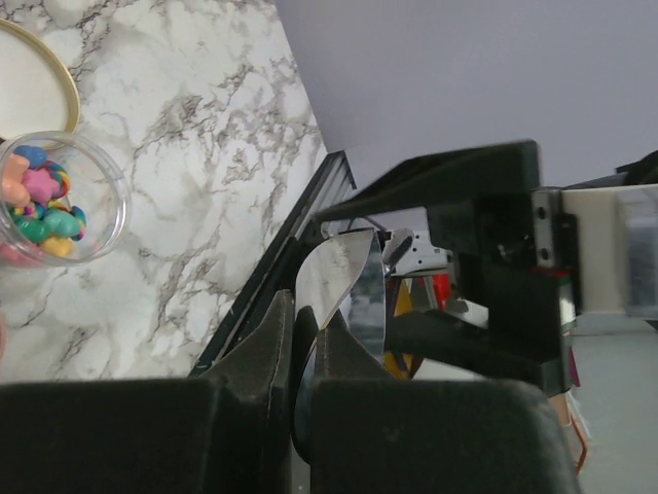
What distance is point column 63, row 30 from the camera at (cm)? 31.6 cm
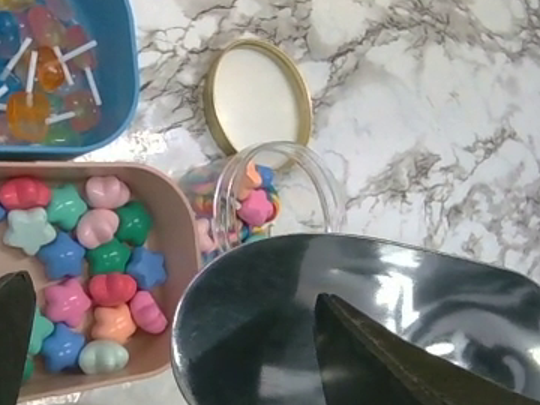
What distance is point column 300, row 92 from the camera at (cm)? 41.4 cm
